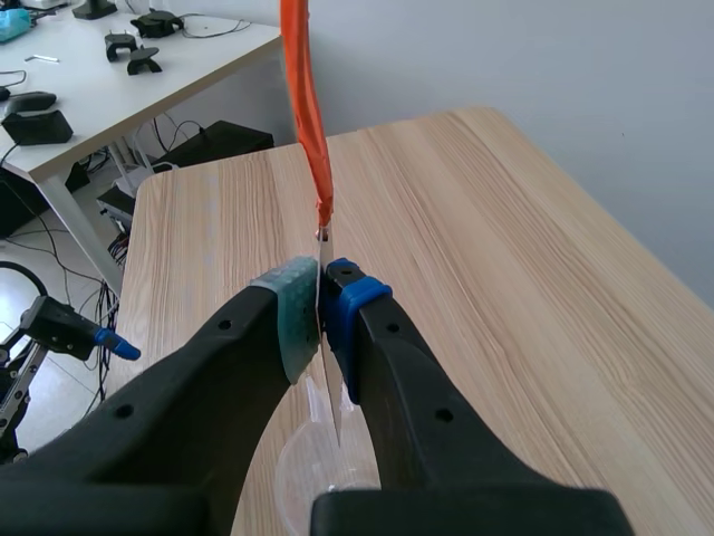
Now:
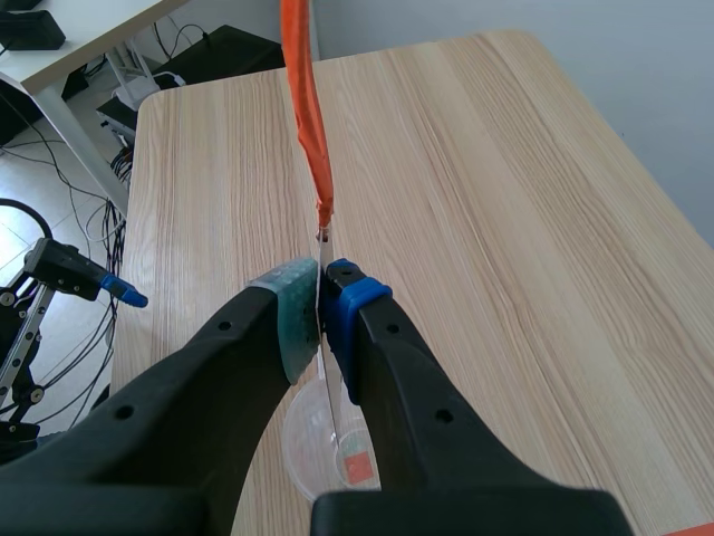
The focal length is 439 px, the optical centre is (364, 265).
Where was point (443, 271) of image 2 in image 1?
[432, 322]
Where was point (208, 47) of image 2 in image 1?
[204, 140]
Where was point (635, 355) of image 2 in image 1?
[628, 391]
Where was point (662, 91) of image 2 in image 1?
[621, 153]
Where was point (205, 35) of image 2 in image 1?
[202, 129]
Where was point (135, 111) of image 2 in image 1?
[133, 196]
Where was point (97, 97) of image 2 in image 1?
[98, 191]
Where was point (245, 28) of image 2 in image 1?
[239, 123]
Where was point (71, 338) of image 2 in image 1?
[55, 431]
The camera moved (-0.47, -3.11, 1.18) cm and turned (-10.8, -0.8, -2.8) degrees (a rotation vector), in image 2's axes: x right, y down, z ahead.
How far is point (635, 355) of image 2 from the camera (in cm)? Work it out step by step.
Match in image 1: (628, 391)
Lens distortion: small
Without the rotation = (628, 391) rotated by (10.8, 0.8, 2.8) degrees = (622, 318)
Disparity in y = 318 - 355 = -37 px
Pixels from centre = 318 - 265 = 53 px
Depth = (focal length * move down - pixels from centre * move ahead) / disparity = (439 * (-3.11) - 53 * 1.18) / (-37) = (-1365.29 - 62.54) / (-37) = -1427.83 / (-37) = 38.6 cm
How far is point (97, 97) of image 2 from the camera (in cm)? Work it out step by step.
Match in image 1: (98, 191)
Lens distortion: small
Without the rotation = (98, 191) rotated by (10.8, 0.8, 2.8) degrees = (98, 89)
Disparity in y = 89 - 97 = -8 px, too small to triangulate
Depth ~ 181.3 cm
